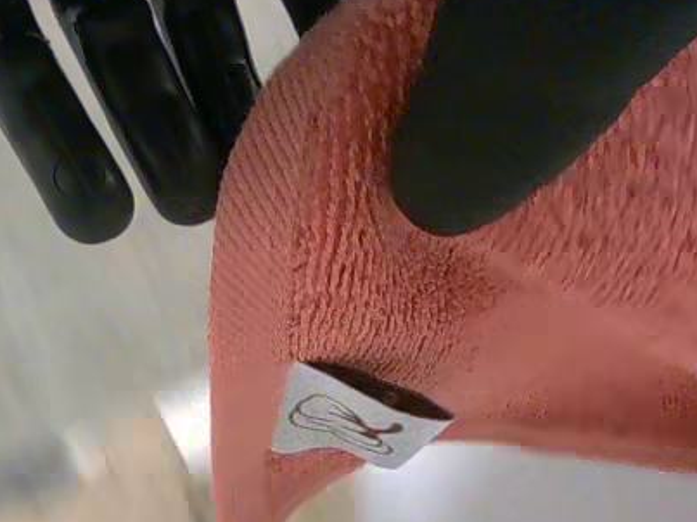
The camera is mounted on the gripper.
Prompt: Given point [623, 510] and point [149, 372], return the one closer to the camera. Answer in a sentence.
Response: Point [623, 510] is closest.

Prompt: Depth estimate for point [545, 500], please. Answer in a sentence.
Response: The camera is 35.5 cm from point [545, 500].

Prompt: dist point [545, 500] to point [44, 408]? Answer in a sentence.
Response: It comes to 45.3 cm.

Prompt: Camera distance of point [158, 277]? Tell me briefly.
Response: Approximately 60.8 cm.

